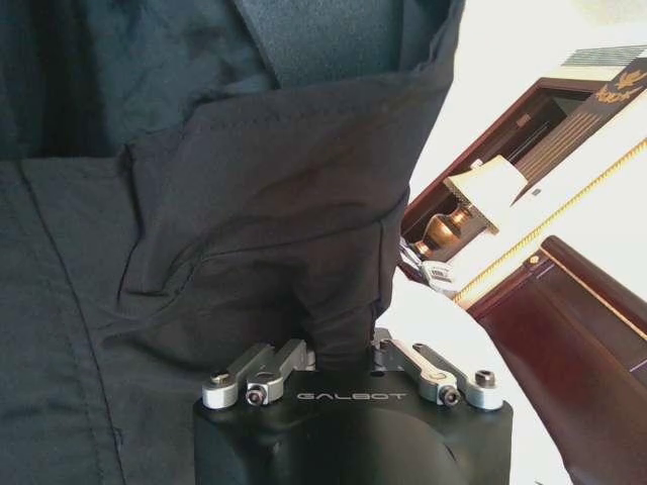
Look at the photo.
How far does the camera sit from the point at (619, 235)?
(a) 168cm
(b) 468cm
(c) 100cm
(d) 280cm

(a)

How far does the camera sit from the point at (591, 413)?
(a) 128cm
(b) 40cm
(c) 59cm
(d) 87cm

(a)

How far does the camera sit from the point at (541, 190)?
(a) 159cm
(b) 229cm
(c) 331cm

(b)

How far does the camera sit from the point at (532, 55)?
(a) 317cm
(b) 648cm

(a)

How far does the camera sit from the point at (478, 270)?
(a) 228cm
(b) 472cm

(a)

